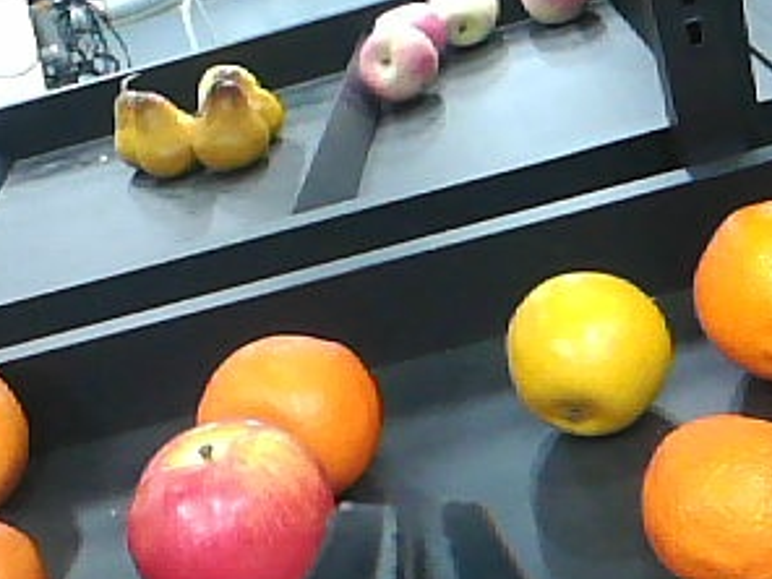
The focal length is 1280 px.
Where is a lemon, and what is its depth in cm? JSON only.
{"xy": [588, 342], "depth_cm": 63.8}
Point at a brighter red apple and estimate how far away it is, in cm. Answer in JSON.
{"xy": [228, 520], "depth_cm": 53.6}
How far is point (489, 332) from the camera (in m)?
0.808
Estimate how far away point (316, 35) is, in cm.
149.2
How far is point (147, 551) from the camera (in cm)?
55.0
